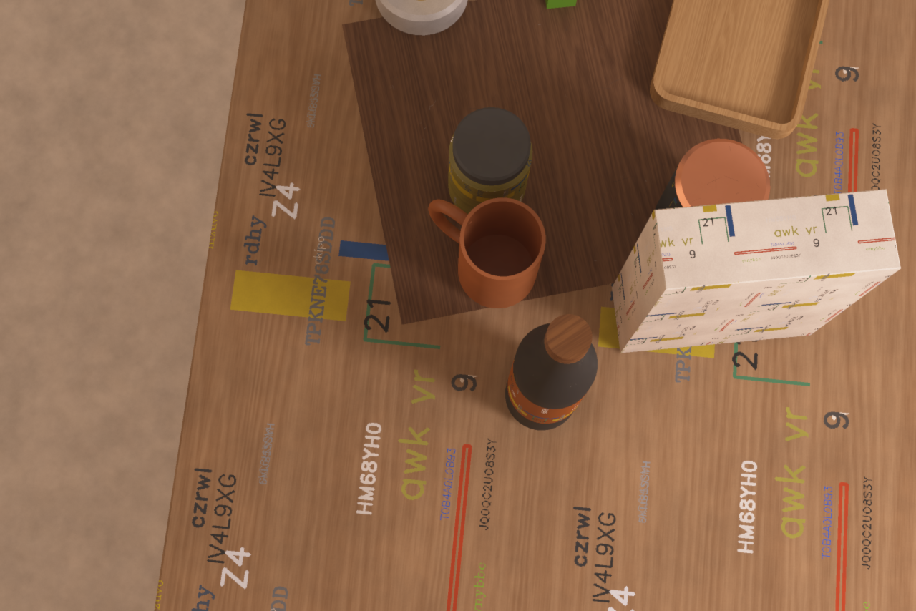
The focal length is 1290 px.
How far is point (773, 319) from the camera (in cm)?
99.6
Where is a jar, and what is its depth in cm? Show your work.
Pixel: (489, 158)
Opposite edges: (490, 107), (490, 199)
Size in the image = 199 - 107 = 92 px
Actual size ~ 7.2 cm
Distance from the camera = focal length * actual size / size in the image = 1290 * 7.2 / 92 = 101.0 cm
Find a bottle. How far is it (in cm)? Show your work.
Pixel: (551, 373)
Opposite edges: (514, 358), (591, 384)
Size in the image = sqrt((591 - 514)**2 + (384 - 358)**2) = 81 px
Actual size ~ 5.8 cm
Distance from the camera = focal length * actual size / size in the image = 1290 * 5.8 / 81 = 92.4 cm
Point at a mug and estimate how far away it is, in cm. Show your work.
Pixel: (494, 248)
Opposite edges: (459, 259), (541, 222)
Size in the image = sqrt((541 - 459)**2 + (259 - 222)**2) = 90 px
Actual size ~ 7.3 cm
Distance from the camera = focal length * actual size / size in the image = 1290 * 7.3 / 90 = 104.6 cm
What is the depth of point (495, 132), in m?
1.002
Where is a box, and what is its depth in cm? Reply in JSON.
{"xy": [752, 269], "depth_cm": 86.5}
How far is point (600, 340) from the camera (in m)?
1.074
